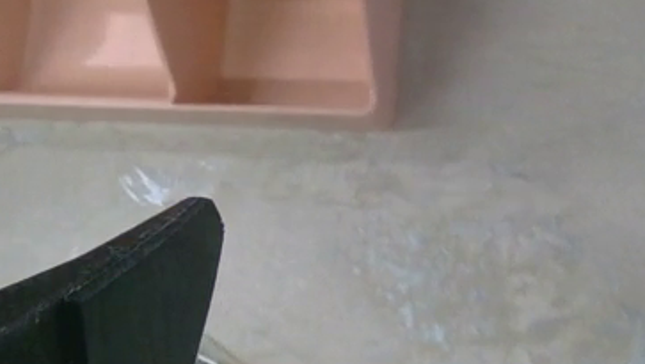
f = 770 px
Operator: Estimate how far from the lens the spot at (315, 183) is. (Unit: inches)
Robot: 13.5 in from the camera.
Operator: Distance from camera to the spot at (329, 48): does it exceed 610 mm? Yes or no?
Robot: no
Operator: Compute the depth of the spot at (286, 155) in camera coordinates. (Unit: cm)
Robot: It's 34.7 cm away.
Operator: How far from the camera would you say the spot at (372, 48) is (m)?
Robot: 0.290 m, roughly.
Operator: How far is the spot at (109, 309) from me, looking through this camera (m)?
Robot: Looks like 0.109 m.
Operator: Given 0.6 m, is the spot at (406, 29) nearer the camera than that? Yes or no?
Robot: yes
